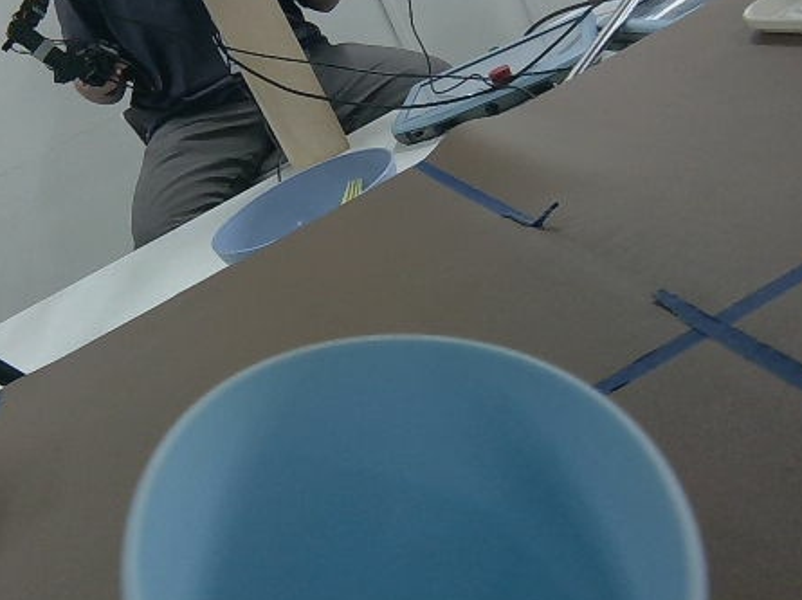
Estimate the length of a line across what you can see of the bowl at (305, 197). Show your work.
Physical size ≈ 19.8 cm
Edges: (213, 247), (389, 152)
Size in pixels = √((389 - 213)² + (247 - 152)²) = 200 px
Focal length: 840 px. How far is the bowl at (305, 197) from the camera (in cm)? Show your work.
Distance = focal length · physical size / size in pixels = 840 · 19.8 / 200 = 83.2 cm
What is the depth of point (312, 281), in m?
0.592
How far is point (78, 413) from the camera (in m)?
0.574
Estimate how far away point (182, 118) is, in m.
1.635
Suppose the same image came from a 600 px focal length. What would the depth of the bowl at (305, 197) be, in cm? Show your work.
Distance = focal length · physical size / size in pixels = 600 · 19.8 / 200 = 59.4 cm
